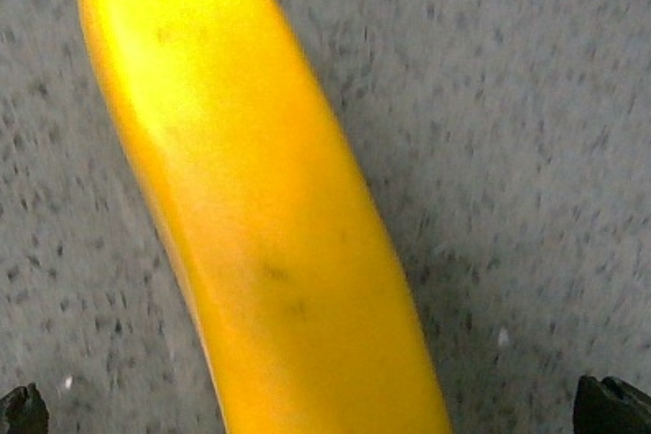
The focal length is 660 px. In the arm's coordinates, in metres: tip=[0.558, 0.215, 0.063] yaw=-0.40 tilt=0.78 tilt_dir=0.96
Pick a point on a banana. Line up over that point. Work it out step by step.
Banana: pixel (270, 309)
Where the gripper would land: (288, 398)
Offset right in the picture ≈ -0.007 m
Offset up in the picture ≈ 0.011 m
Picture right, in the arm's axes = (cos(yaw), sin(yaw)) = (cos(-0.40), sin(-0.40)) = (0.921, -0.389)
Picture up, in the arm's axes = (-sin(yaw), cos(yaw)) = (0.389, 0.921)
Move = offset right × picture right + offset up × picture up = -0.007 × (0.921, -0.389) + 0.011 × (0.389, 0.921) = (-0.002, 0.013) m
Target = tip + move = (0.558, 0.215) + (-0.002, 0.013) = (0.556, 0.228) m
Length of the move = √((-0.002)² + 0.013²) = 0.013 m
Lined up before the move (within 0.02 m)? 0.013 < 0.02, so yes
